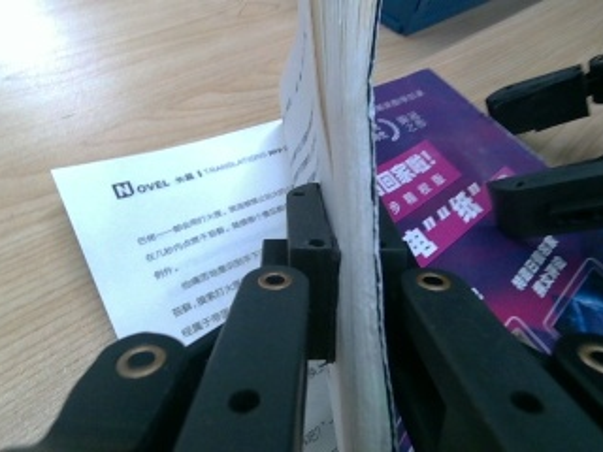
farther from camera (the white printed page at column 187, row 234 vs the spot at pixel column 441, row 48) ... The spot at pixel column 441, row 48
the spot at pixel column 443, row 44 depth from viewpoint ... 0.25 m
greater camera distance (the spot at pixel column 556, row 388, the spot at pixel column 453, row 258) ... The spot at pixel column 453, row 258
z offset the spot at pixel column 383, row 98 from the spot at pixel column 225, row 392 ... 0.14 m
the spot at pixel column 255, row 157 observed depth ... 0.17 m
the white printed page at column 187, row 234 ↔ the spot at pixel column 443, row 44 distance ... 0.21 m
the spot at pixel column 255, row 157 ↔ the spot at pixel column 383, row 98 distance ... 0.07 m
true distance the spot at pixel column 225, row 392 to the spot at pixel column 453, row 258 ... 0.11 m
